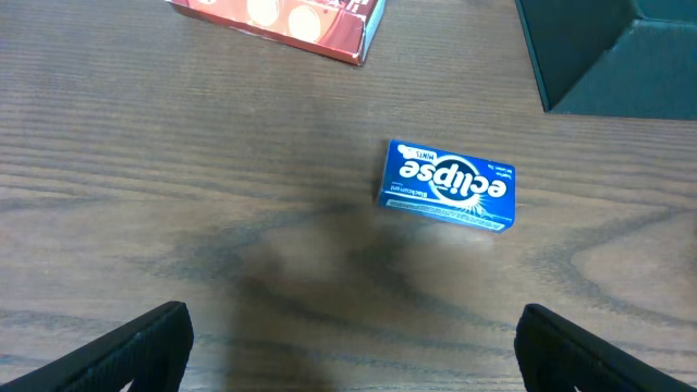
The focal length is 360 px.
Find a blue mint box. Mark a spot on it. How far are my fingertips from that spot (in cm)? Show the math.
Where the fingertips would meet: pixel (347, 322), depth ~ 9.5 cm
Blue mint box: pixel (443, 185), depth ~ 19.8 cm
Forward = object depth - fingertip depth = 19.8 - 9.5 = 10.3 cm
Right of the fingertips ~ 5.3 cm
Down from the fingertips ~ -4.0 cm
Total distance = sqrt(forward**2 + right**2 + down**2) = sqrt(10.3**2 + 5.3**2 + (-4.0)**2) = 12.3 cm
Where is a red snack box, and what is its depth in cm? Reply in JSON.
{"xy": [325, 26], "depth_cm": 22.7}
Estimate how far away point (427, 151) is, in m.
0.205
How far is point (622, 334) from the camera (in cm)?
19.6
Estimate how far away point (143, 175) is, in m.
0.210
